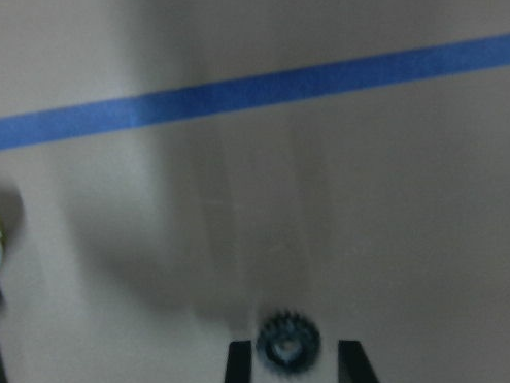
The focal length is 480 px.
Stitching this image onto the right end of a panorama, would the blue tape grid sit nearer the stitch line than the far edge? yes
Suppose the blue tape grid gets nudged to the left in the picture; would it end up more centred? no
